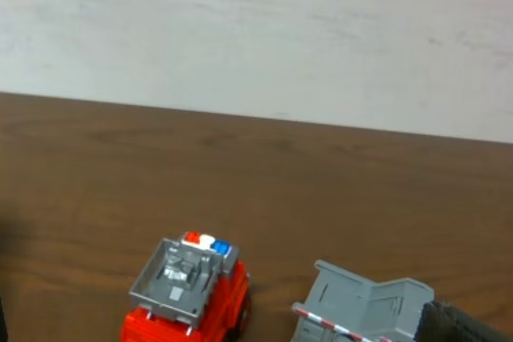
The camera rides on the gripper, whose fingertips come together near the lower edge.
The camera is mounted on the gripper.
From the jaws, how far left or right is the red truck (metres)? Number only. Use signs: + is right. -0.010
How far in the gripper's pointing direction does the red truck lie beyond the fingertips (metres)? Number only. 0.095
